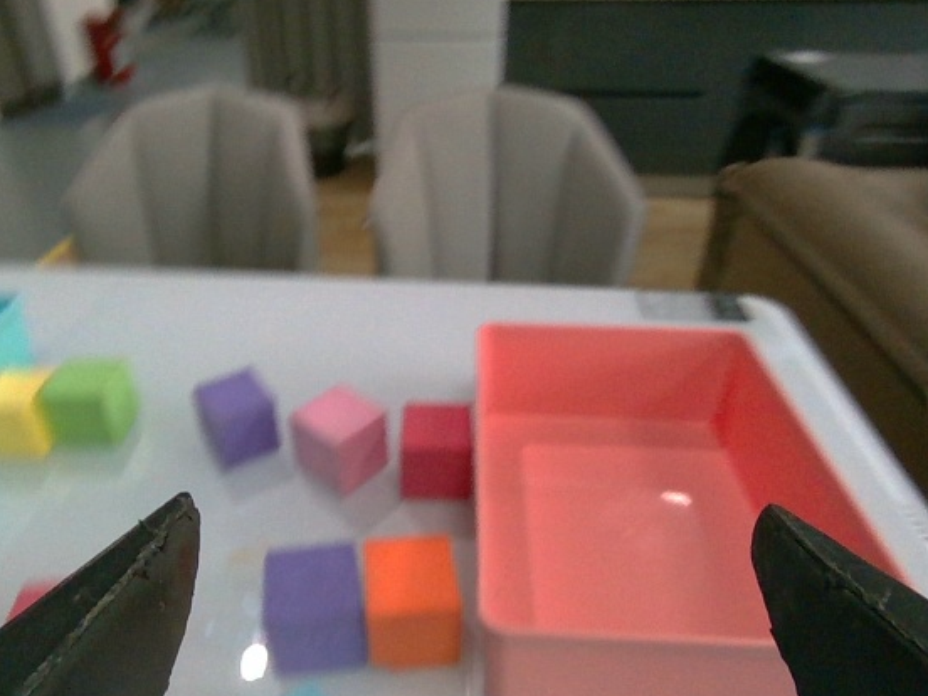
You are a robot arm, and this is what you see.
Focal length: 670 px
From this photo, how wide is the purple cube seen at (313, 607), in centimetres?
Roughly 6.0 centimeters
The pink bin or the purple cube seen at (313, 607), farther from camera?
The pink bin
What's the distance from my viewpoint to the orange cube seen at (411, 579), in centimetres?
Roughly 42.2 centimeters
